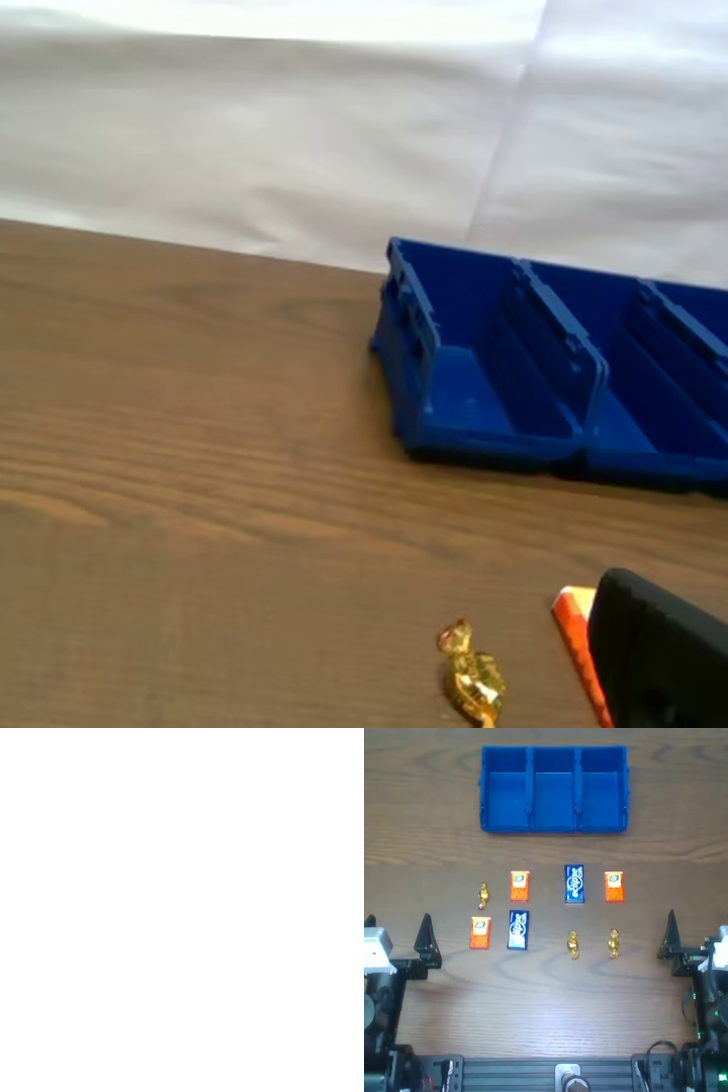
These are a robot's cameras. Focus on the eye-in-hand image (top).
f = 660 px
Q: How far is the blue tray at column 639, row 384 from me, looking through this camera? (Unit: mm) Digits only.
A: 487
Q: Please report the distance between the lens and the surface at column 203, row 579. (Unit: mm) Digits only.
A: 293
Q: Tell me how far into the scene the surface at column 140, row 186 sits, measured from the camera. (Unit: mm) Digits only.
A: 542
